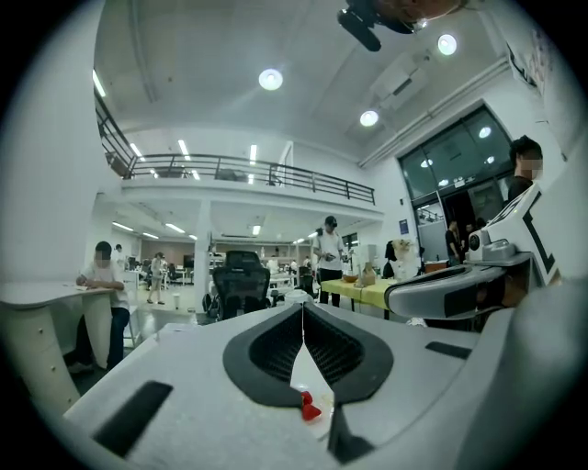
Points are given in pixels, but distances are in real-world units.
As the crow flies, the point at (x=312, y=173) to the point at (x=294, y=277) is 314 centimeters.
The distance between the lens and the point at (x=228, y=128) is 341 centimeters.
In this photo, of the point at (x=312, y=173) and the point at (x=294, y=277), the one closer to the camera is the point at (x=294, y=277).
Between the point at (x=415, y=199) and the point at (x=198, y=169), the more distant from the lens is the point at (x=415, y=199).
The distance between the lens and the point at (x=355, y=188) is 468 centimeters.
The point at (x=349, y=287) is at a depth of 150 centimeters.
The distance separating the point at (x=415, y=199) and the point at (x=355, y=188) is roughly 216 centimeters.
